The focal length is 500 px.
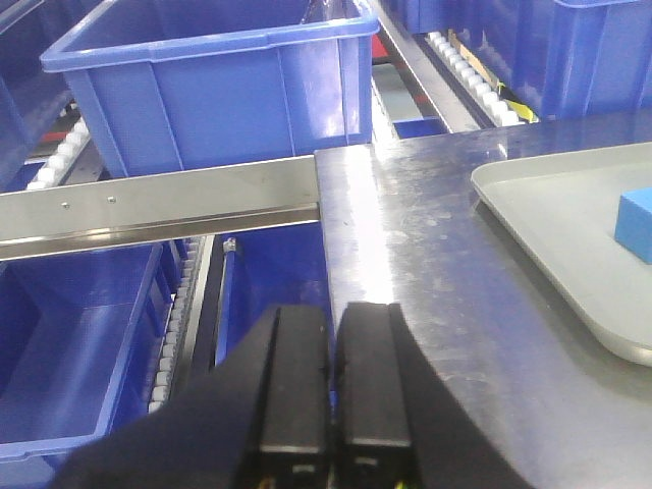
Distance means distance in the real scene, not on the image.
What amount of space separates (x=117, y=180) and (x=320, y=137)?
245 mm

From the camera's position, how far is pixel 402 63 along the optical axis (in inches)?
30.91

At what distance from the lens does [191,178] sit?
0.577 m

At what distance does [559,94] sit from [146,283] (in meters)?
0.859

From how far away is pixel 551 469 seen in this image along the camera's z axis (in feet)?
0.737

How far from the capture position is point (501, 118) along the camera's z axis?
0.636m

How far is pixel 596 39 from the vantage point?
525mm

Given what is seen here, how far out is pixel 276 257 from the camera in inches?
55.76

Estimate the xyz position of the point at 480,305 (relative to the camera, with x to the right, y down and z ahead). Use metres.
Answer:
(0.102, 0.052, 0.316)

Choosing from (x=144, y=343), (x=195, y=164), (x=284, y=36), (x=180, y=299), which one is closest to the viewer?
(x=284, y=36)

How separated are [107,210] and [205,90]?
0.189m

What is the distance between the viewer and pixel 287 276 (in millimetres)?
1442

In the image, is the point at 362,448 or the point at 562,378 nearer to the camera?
the point at 362,448

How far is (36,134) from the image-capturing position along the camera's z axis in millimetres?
815

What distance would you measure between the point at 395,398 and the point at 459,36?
2.779ft

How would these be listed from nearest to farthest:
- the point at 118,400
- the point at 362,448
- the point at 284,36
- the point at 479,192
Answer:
the point at 362,448, the point at 479,192, the point at 284,36, the point at 118,400

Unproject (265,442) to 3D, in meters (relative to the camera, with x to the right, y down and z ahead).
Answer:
(-0.008, 0.033, 0.077)

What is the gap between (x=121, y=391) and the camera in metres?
0.926

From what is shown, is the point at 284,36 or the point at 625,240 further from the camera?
the point at 284,36

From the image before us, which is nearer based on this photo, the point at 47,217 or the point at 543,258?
the point at 543,258

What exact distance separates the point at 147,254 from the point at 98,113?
715 mm

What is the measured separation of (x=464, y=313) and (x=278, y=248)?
1.110 m

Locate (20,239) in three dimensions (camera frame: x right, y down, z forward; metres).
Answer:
(-0.325, 0.020, 0.562)
